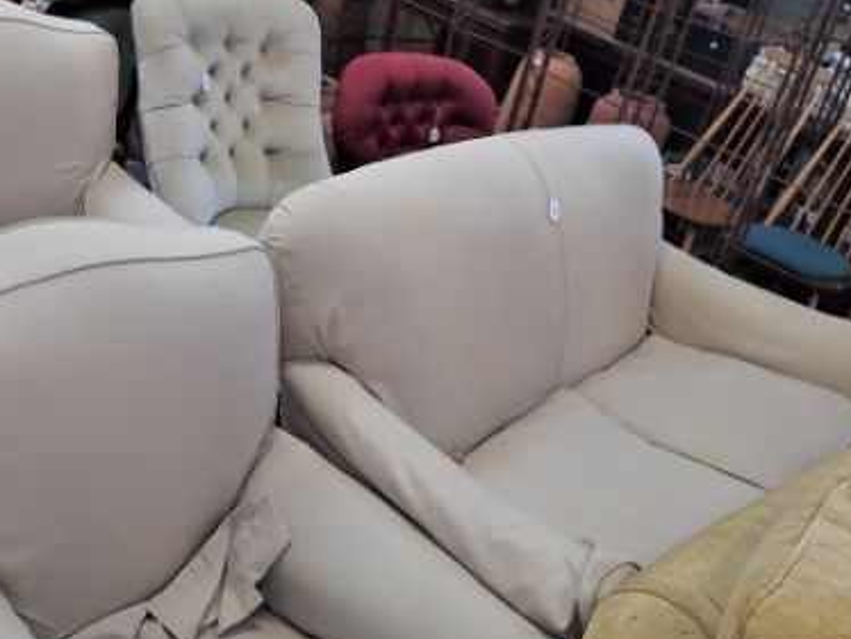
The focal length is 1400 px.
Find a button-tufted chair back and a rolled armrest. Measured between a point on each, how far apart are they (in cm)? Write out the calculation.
Button-tufted chair back: pixel (228, 96), depth: about 324.0 cm
Rolled armrest: pixel (451, 503), depth: about 211.1 cm
Gap across the image: about 89.3 cm
Depth gap = 324.0 - 211.1 = 112.9 cm
Total distance = sqrt(gap across the image^2 + depth gap^2) = sqrt(89.3^2 + 112.9^2) = 143.9 cm
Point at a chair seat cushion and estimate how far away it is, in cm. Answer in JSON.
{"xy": [726, 410], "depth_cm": 278.6}
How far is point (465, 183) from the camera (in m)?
2.54
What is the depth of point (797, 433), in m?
2.73
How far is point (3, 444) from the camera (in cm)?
189.2
